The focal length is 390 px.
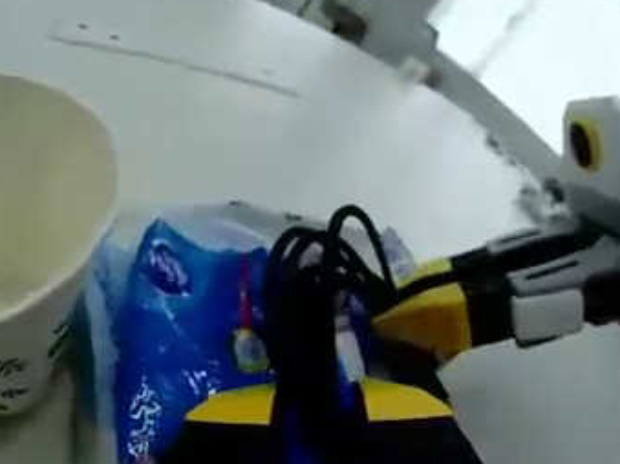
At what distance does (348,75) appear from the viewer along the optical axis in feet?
2.266

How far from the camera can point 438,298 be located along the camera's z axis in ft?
0.532

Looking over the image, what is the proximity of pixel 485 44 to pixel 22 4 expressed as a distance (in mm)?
2636

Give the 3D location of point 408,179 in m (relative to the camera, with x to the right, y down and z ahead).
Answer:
(0.115, -0.060, 0.438)

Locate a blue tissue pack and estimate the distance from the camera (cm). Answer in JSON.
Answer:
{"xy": [176, 337], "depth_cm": 12.4}

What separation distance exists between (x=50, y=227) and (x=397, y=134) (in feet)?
1.771

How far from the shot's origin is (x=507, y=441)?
0.668 feet

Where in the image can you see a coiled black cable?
[310, 291]

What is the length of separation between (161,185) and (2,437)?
15.4cm

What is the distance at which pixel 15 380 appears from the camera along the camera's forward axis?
0.209 ft

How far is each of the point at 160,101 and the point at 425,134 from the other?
0.548 meters

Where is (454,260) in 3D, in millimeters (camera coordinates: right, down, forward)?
(77, 15, 196)

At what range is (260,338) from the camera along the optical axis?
142mm

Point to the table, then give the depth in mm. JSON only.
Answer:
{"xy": [231, 117], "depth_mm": 304}

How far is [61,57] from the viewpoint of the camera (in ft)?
0.754

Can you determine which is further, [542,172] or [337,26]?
[337,26]

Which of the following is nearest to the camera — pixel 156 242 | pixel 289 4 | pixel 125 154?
pixel 156 242

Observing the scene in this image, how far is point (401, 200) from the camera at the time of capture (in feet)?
1.240

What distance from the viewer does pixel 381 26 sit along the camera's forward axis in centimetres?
128.9

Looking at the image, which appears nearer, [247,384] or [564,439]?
[247,384]
